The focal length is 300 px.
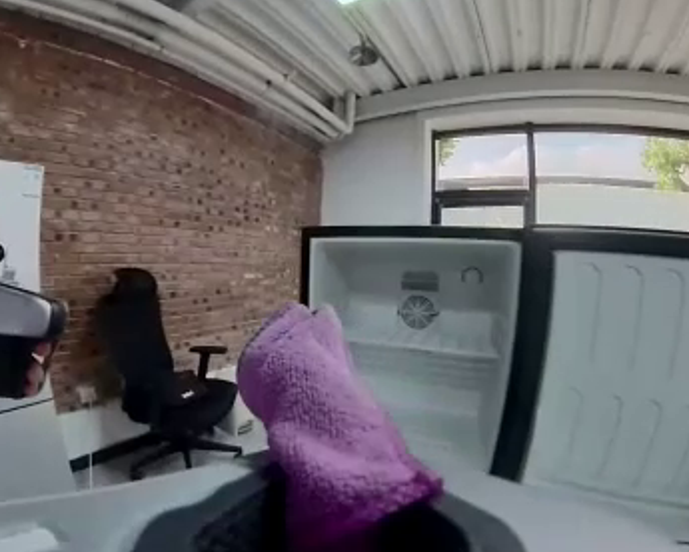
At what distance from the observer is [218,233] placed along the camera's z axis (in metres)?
2.06

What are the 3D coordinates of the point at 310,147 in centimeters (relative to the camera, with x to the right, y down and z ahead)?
(-33.2, -129.4, 291.9)

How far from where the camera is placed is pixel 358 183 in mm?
2937

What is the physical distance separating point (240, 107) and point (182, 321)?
166.2 centimetres

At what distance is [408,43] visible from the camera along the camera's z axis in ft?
6.33

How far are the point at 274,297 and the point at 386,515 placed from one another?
2.61 m

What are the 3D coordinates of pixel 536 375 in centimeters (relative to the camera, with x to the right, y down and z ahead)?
(26.5, 13.1, 36.3)

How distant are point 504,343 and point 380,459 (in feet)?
1.39

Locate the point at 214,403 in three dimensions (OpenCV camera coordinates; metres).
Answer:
(-0.648, 0.627, 1.350)

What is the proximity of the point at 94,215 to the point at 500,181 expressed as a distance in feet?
9.84

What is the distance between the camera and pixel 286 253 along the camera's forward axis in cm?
270.6

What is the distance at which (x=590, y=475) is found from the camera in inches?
12.05

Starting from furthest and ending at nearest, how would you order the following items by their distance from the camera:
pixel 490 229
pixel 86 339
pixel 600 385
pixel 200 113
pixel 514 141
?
pixel 514 141 > pixel 200 113 > pixel 86 339 > pixel 490 229 > pixel 600 385

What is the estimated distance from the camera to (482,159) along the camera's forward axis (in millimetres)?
2576

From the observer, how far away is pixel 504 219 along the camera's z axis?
97.86 inches

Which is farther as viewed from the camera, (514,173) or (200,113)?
(514,173)

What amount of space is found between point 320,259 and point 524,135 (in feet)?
8.96

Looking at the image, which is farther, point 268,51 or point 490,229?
point 268,51

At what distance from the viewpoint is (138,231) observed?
1555 mm

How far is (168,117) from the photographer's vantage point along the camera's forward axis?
1650mm

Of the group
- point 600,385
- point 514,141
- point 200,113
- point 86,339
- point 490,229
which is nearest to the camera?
point 600,385

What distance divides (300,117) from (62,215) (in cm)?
191.2

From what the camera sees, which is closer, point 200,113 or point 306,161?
point 200,113
